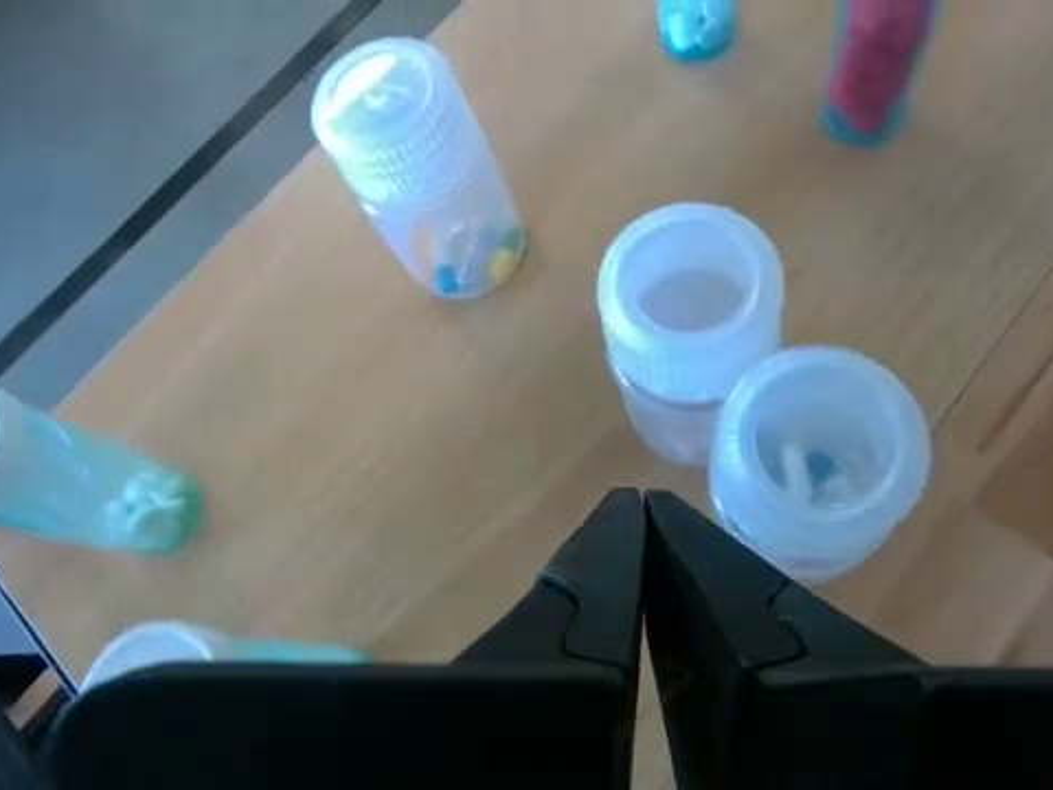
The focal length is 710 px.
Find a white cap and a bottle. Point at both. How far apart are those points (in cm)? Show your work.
White cap: pixel (694, 266), depth ≈ 12.4 cm
Bottle: pixel (400, 134), depth ≈ 14.7 cm
Gap across the image ≈ 6.6 cm
Depth gap = 14.7 − 12.4 = 2.3 cm
Total distance = √(gap across the image² + depth gap²) = √(6.6² + 2.3²) = 7.0 cm
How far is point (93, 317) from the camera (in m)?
1.532
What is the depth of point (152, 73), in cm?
174.1
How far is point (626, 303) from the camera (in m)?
0.118
